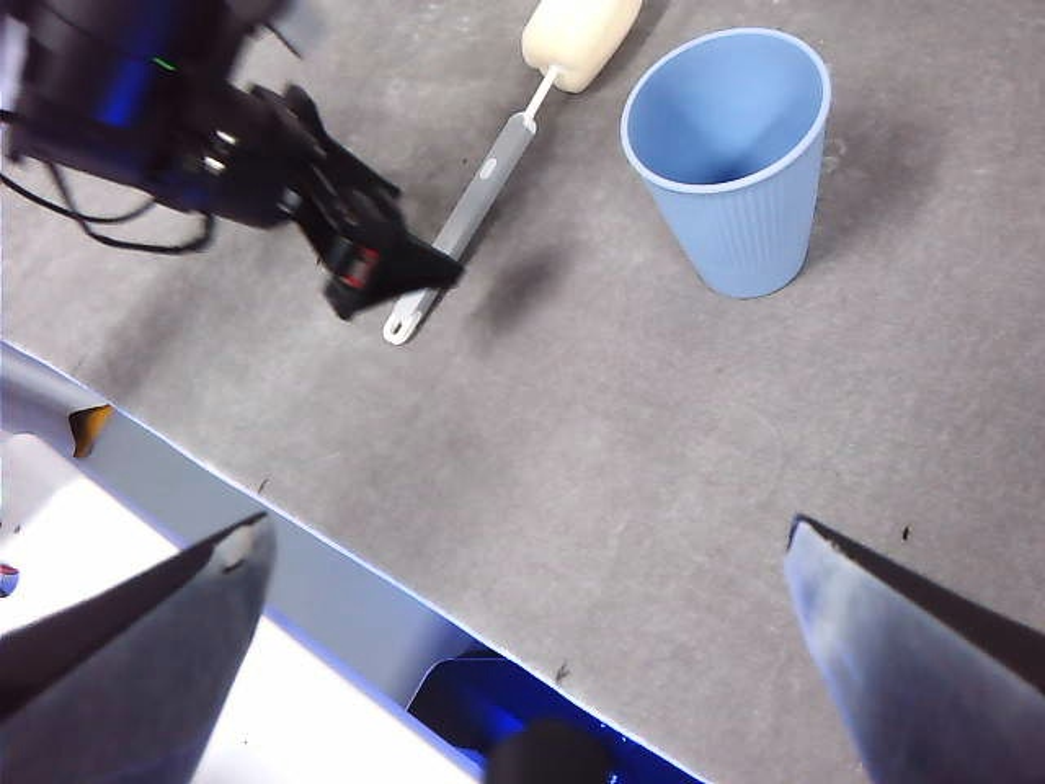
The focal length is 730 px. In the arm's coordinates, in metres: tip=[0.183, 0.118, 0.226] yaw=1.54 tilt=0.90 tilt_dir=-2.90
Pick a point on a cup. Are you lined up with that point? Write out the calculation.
Cup: pixel (724, 123)
Spot straight below the gripper: (696, 678)
Gap right in the image ~ 0.046 m
Gap up in the image ~ 0.236 m
Image right, in the arm's axes = (cos(yaw), sin(yaw)) = (cos(1.54), sin(1.54)) = (0.031, 1.000)
Image up, in the arm's axes = (-sin(yaw), cos(yaw)) = (-1.000, 0.031)
Move = gap right * image right + gap up * image up = 0.046 * (0.031, 1.000) + 0.236 * (-1.000, 0.031) = (-0.235, 0.053) m
New position = tip + move = (0.183, 0.118) + (-0.235, 0.053) = (-0.052, 0.171) m
Distance to move = sqrt((-0.235)**2 + 0.053**2) = 0.241 m
Lined up (within 0.02 m)? 0.241 >= 0.02, so no
